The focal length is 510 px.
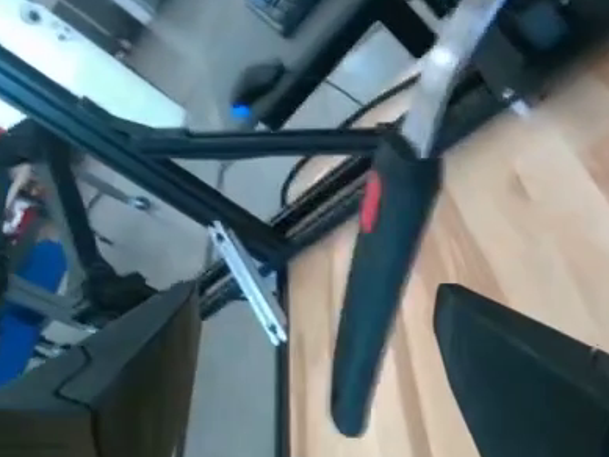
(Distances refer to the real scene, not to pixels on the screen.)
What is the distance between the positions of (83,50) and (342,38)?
12.486 feet

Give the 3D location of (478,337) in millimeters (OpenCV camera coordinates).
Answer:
(29, 18, 89)

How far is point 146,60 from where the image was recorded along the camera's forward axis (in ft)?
15.436

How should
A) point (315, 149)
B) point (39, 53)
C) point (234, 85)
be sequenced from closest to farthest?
point (315, 149), point (234, 85), point (39, 53)

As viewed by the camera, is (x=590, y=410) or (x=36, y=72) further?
(x=36, y=72)

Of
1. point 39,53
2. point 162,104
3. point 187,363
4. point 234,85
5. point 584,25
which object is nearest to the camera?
point 187,363

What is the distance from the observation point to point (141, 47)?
4771 millimetres

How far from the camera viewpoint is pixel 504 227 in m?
0.418

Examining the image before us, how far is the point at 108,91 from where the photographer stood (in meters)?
3.980

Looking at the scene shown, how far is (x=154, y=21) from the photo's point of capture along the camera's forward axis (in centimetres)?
475.6

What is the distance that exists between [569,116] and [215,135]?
0.319 meters

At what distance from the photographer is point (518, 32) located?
44.4cm

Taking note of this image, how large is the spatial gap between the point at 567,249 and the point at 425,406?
0.500 ft

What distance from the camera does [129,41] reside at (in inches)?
190.42

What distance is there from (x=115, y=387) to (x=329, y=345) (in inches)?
17.60

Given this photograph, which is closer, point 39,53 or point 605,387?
point 605,387

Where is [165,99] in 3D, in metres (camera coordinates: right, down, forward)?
(-1.205, -1.112, 4.280)

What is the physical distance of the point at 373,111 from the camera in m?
0.649

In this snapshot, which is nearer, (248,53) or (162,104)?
(248,53)

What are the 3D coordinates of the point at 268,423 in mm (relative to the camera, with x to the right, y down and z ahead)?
(-37, 192, 505)

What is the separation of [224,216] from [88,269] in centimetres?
22.9

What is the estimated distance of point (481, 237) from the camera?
43.0 cm

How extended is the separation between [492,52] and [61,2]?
5037 millimetres
